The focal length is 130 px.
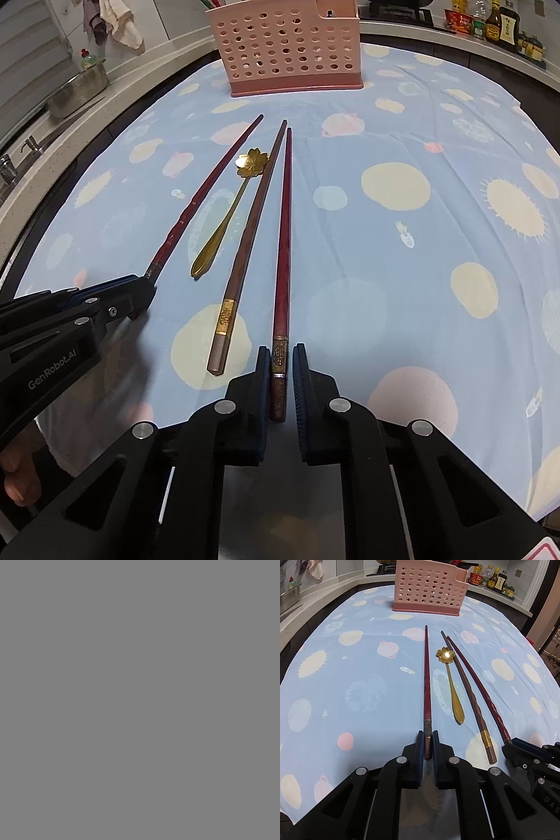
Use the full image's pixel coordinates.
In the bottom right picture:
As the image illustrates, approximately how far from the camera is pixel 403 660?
0.591 ft

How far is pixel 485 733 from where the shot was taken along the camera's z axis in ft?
0.43

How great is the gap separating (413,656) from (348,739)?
0.14m

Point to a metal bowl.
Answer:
[281, 601]

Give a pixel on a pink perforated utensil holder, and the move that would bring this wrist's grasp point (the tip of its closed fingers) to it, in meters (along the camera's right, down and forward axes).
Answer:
(430, 588), offset (0.011, -0.296, 0.098)

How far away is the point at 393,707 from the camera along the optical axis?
141mm

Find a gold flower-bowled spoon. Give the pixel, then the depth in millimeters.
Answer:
(445, 654), 184 millimeters

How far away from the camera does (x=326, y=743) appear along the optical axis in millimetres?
109

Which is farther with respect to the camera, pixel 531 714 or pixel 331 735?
pixel 531 714

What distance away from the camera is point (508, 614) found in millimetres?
692

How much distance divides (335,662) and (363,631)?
0.09 meters

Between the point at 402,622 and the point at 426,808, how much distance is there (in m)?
0.30

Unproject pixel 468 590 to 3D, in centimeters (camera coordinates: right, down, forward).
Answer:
(29.4, -69.2, 58.2)

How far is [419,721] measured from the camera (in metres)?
0.14

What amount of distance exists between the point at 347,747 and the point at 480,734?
0.14 metres

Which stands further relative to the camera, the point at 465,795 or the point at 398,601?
the point at 398,601

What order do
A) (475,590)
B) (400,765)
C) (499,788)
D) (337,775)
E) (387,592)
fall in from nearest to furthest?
(499,788) < (400,765) < (337,775) < (387,592) < (475,590)

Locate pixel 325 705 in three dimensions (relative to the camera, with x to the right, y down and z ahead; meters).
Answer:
(-0.115, 0.007, 0.131)

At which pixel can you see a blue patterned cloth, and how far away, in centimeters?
(363, 689), 14.8 centimeters

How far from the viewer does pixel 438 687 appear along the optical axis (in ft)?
0.53

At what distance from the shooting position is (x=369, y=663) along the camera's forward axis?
0.17 m
